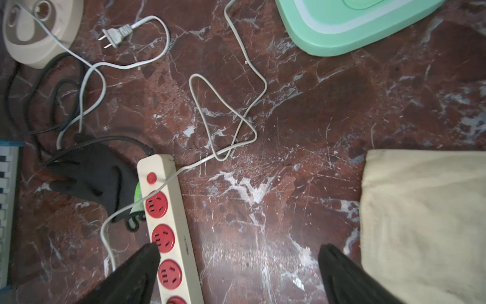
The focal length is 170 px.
To get the white plug farther from the gripper, should someone slide it right or left in the camera image?
=> left
Is the black glove inside a full-height crop that spans from the image's right edge to the gripper?
=> no
Filling the blank in 'the cream power strip is to the ___ of the black glove', which word makes it false, right or left?
=> left
Which is nearer to bumping into the top border of the picture: the black glove or the cream power strip?
=> the black glove
With columns numbered from the right edge, is the column shift that would bring the white plug to the centre positive or negative?
=> negative
